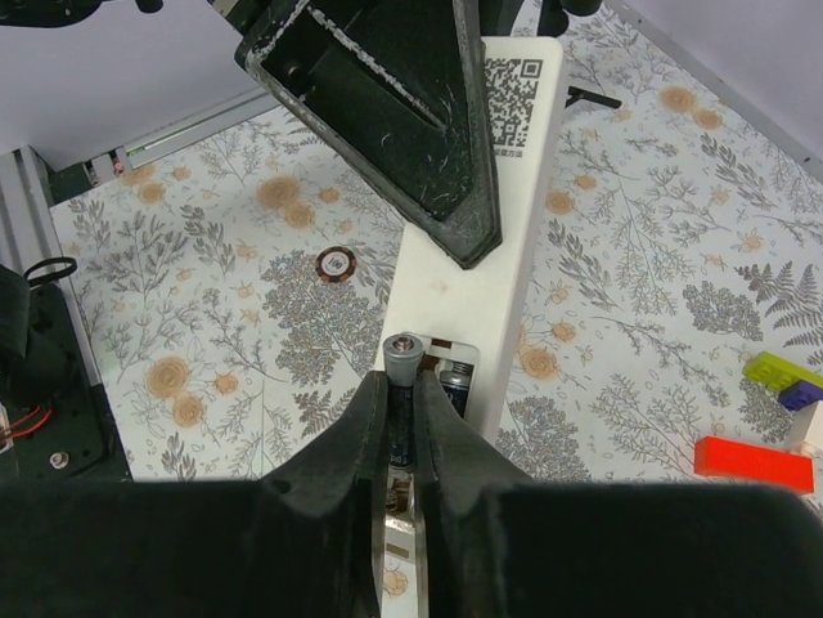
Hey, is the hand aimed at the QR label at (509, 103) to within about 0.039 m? No.
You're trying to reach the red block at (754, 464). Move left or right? Should be right.
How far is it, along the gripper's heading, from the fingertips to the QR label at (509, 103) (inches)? Approximately 2.3 in.
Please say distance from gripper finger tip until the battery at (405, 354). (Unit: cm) I'd put it at 1.5 cm.
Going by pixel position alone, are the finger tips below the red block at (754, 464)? No.
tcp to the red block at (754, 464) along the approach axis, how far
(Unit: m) I'd say 0.098 m.
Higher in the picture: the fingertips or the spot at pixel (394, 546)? The fingertips are higher in the picture.
